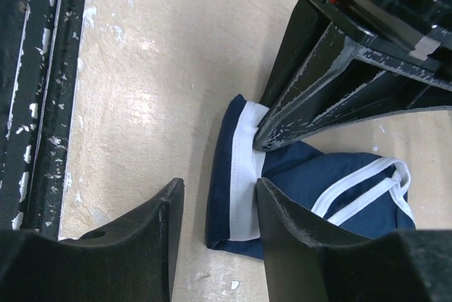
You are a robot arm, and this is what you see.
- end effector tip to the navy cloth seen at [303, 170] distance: 2.7 inches
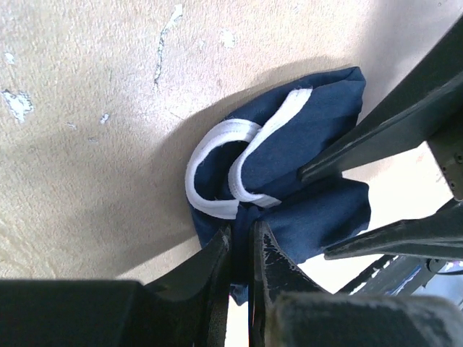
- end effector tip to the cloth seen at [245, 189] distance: 0.7 inches
